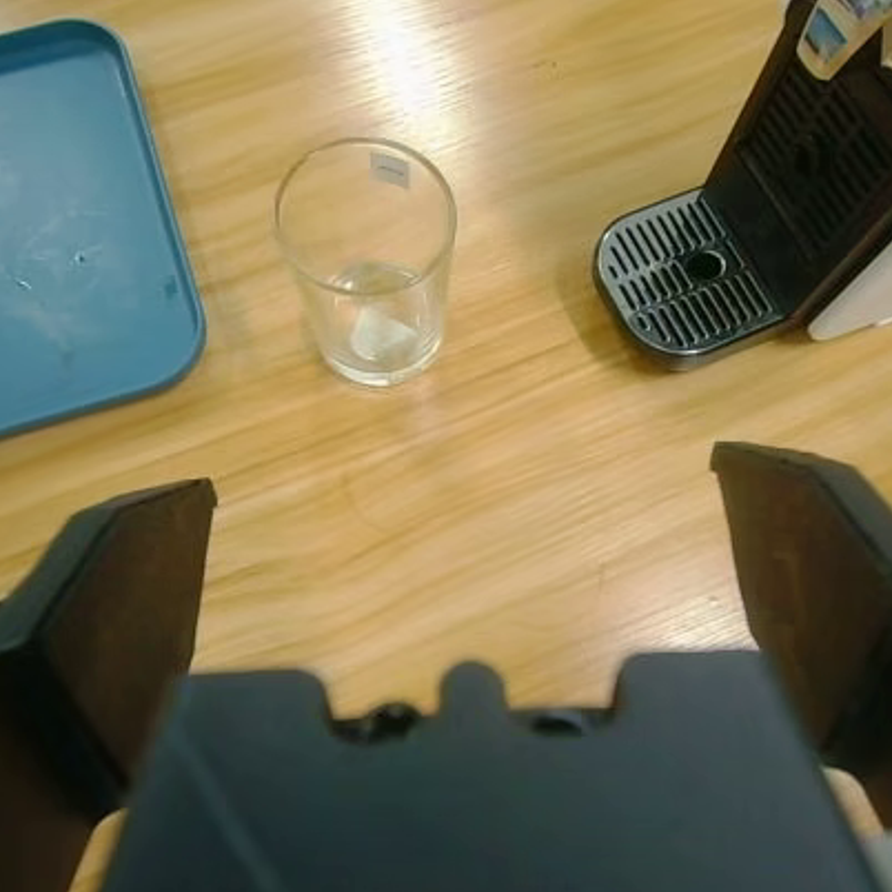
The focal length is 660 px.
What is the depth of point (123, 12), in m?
0.380
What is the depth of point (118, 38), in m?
0.356
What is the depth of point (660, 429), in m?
0.332
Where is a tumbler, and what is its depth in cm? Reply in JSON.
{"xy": [367, 260], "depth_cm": 34.6}
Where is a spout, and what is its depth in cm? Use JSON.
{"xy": [886, 3], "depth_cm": 19.5}
